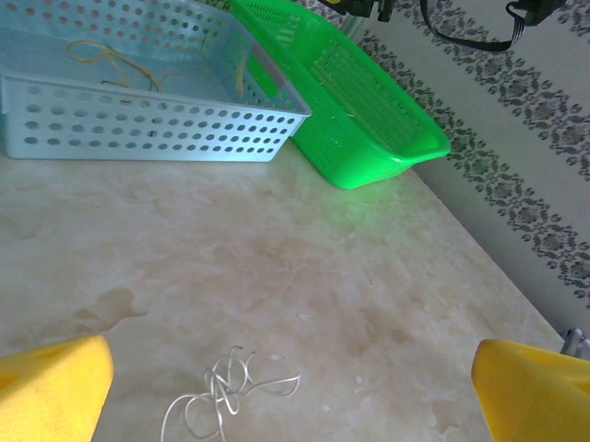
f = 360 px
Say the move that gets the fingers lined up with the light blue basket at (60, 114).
Left: 17.0 cm, up: 2.9 cm.
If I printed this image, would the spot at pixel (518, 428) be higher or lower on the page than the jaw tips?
Lower.
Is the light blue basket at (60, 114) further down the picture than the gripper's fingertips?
No.
